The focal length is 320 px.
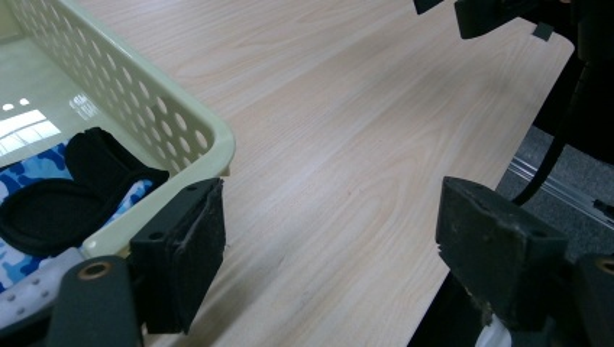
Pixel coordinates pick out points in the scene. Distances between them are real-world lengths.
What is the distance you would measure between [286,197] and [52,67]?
0.221 meters

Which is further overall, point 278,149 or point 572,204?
point 572,204

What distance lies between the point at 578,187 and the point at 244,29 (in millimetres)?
1405

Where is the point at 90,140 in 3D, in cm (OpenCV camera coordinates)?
(-12.1, -1.8, 17.5)

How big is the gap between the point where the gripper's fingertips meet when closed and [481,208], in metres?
0.049

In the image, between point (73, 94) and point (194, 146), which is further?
point (73, 94)

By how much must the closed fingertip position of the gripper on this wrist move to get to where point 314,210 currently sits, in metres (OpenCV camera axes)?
(-0.004, 0.017, 0.096)

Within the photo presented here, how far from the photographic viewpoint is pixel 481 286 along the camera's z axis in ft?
0.251

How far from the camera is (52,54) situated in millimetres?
242

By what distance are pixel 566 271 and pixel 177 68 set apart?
0.957 ft

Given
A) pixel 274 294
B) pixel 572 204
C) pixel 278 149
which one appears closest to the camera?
pixel 274 294

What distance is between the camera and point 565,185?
1.175 meters

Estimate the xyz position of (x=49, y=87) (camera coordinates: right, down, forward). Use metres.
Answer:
(-0.197, -0.066, 0.239)

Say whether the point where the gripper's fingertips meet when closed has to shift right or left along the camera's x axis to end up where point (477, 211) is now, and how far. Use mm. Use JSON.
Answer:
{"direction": "right", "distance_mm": 33}

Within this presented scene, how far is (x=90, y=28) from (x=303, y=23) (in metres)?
0.235

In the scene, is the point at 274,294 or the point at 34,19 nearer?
the point at 274,294

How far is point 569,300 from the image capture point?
0.198 ft

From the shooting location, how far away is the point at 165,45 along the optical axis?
29.3 cm

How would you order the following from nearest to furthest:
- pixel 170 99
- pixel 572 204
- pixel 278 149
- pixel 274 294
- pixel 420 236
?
pixel 170 99, pixel 274 294, pixel 420 236, pixel 278 149, pixel 572 204

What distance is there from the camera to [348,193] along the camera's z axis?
222 mm

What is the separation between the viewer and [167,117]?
15.6 centimetres

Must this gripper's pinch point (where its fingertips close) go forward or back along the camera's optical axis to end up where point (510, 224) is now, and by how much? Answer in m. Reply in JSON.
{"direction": "back", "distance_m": 0.045}

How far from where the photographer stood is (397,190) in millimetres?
230

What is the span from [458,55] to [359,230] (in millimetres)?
266

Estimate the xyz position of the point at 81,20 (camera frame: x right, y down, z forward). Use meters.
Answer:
(-0.119, -0.081, 0.164)

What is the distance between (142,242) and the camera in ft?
0.211

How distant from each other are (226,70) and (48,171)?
0.530ft
